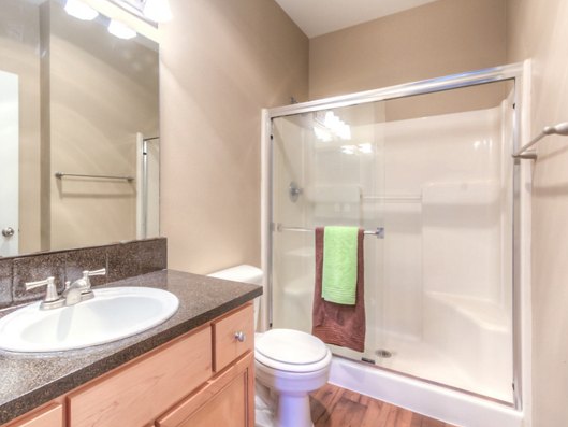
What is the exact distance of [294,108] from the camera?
1.96m

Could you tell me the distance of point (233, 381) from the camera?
0.94 m

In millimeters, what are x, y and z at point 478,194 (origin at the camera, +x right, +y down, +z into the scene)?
(1308, -130, 2068)

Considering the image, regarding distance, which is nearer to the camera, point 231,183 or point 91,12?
point 91,12

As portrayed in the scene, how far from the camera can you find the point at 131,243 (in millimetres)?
1179

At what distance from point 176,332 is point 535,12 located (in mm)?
1835

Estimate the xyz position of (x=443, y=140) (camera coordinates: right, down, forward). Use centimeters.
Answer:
(113, -52, 217)

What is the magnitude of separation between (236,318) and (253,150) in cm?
124

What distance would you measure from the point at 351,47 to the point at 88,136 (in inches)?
84.6

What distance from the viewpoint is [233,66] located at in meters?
1.75

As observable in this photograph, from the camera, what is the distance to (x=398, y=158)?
7.58 feet

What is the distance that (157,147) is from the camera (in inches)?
51.7

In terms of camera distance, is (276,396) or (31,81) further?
(276,396)

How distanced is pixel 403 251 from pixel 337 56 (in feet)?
5.49

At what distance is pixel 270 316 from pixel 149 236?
3.73 feet

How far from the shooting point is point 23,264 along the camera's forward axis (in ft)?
2.84

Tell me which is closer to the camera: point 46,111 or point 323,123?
point 46,111

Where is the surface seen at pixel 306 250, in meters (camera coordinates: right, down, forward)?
(0.15, 0.25, 2.04)

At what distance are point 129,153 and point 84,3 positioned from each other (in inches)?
21.6

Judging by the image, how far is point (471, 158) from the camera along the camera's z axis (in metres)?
2.09

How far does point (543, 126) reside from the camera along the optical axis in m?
1.20

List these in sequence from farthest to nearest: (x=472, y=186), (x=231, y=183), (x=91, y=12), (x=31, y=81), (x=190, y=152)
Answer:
(x=472, y=186), (x=231, y=183), (x=190, y=152), (x=91, y=12), (x=31, y=81)

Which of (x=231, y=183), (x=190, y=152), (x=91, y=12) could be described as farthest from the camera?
(x=231, y=183)
